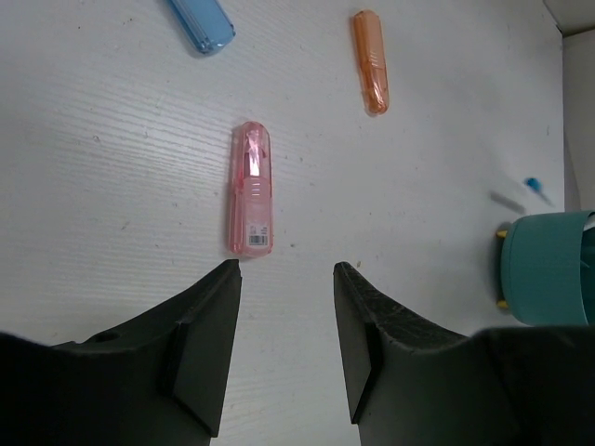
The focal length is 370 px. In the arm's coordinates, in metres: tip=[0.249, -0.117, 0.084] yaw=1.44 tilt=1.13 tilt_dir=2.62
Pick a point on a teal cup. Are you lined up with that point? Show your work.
Teal cup: pixel (548, 250)
Going straight down, the gripper lands at: (201, 267)
Gap right in the image ≈ 0.383 m
Gap up in the image ≈ 0.015 m
Image right, in the arm's axes = (cos(yaw), sin(yaw)) = (cos(1.44), sin(1.44)) = (0.130, 0.991)
Image up, in the arm's axes = (-sin(yaw), cos(yaw)) = (-0.991, 0.130)
Move = gap right × image right + gap up × image up = 0.383 × (0.130, 0.991) + 0.015 × (-0.991, 0.130) = (0.035, 0.382) m
New position = tip + move = (0.249, -0.117) + (0.035, 0.382) = (0.284, 0.265) m
Distance to move = √(0.035² + 0.382²) = 0.384 m
Lined up (within 0.02 m)? 0.384 ≥ 0.02, so no
